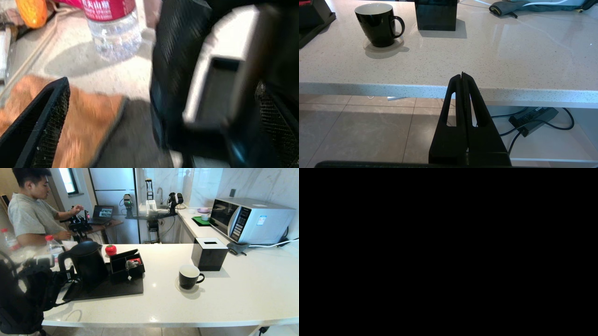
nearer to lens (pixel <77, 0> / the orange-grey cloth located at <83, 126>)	The orange-grey cloth located at <83, 126>
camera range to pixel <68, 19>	17 in
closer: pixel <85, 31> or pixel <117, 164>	Pixel <117, 164>
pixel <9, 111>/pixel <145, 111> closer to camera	Pixel <9, 111>
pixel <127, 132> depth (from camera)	10 in
